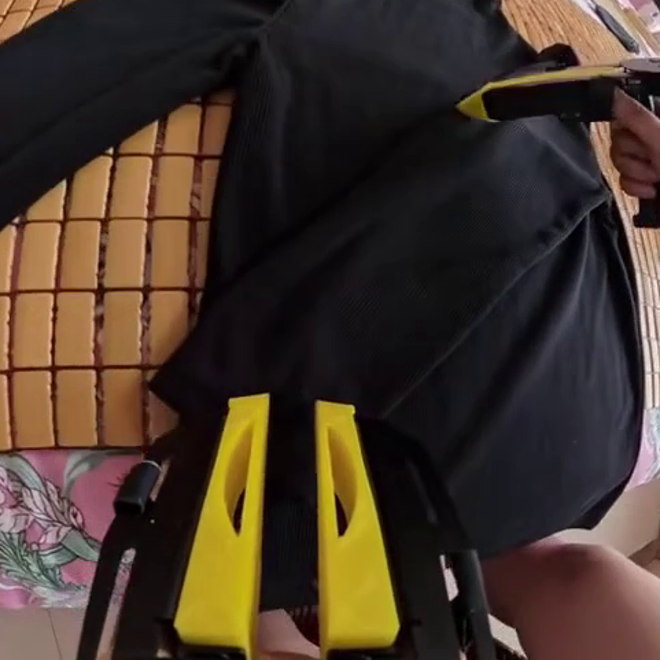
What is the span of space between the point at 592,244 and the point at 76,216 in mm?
428

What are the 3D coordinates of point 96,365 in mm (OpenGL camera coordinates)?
(-117, -14, -171)

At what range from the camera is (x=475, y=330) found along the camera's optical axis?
25.2cm

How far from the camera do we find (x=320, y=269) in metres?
0.21

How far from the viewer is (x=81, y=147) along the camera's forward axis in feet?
0.59

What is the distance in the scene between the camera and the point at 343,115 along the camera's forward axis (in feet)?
0.80

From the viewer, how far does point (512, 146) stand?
0.999 feet

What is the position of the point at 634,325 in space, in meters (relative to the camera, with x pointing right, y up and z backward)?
(0.322, 0.018, -0.340)

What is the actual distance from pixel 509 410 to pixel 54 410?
0.28m

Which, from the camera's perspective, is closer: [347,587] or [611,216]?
[347,587]

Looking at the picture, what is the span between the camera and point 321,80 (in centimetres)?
24.3

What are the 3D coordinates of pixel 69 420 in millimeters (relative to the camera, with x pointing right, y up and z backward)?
(-130, -41, -161)

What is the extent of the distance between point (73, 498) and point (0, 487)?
0.04 meters

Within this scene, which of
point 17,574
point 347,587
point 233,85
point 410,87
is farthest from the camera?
point 410,87

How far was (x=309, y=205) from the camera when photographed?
0.728ft

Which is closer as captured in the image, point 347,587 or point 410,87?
point 347,587

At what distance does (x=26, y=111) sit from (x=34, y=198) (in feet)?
0.20

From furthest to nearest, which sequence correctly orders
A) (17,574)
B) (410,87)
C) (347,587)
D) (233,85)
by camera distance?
1. (410,87)
2. (233,85)
3. (17,574)
4. (347,587)

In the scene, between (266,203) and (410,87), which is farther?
(410,87)

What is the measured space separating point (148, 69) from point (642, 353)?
0.50 m

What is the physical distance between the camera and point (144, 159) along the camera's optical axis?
19.7 cm

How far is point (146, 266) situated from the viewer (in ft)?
0.62

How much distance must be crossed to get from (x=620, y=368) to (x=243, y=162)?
1.268 ft
